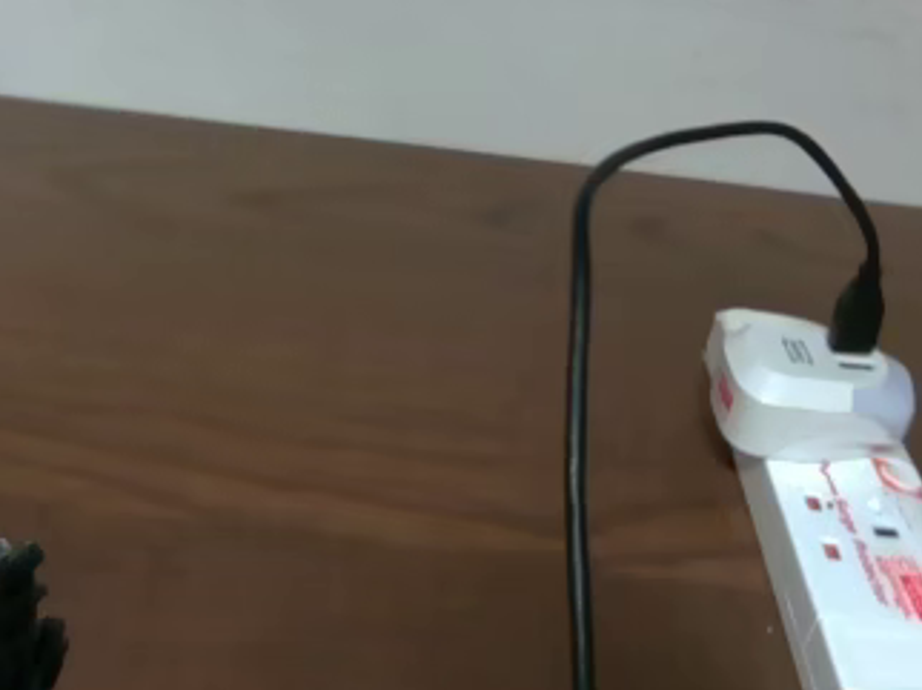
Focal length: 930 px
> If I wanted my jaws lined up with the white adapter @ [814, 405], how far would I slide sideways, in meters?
Right: 0.119 m.
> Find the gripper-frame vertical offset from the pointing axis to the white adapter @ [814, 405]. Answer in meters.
Down: 0.107 m.
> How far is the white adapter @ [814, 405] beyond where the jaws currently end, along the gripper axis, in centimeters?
Approx. 21.3 cm.
